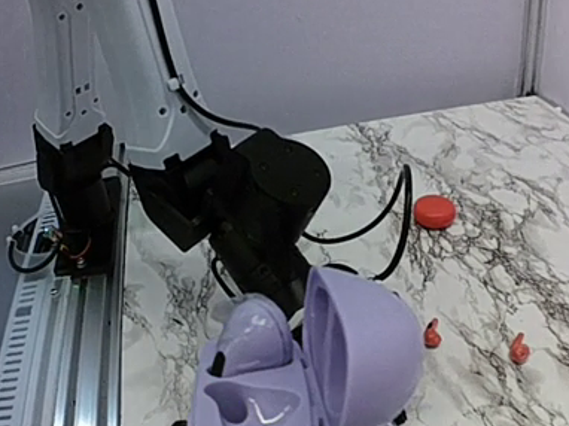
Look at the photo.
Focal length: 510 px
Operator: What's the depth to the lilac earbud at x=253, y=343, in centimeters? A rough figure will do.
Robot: That's 9 centimeters.
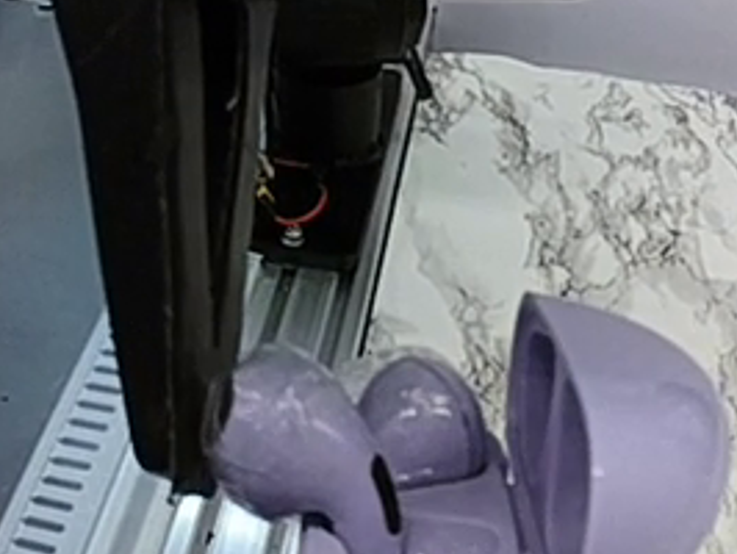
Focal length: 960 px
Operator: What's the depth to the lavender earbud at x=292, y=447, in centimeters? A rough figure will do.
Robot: That's 8 centimeters.
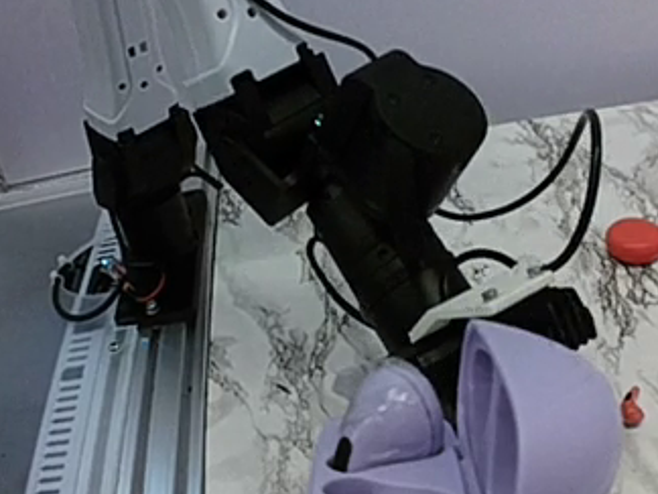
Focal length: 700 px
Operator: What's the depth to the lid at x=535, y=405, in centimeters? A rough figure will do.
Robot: That's 7 centimeters.
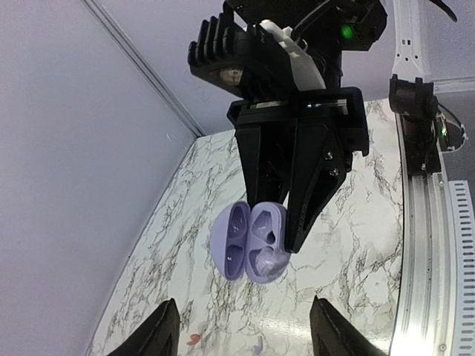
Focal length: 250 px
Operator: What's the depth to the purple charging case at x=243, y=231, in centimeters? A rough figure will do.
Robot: That's 14 centimeters.
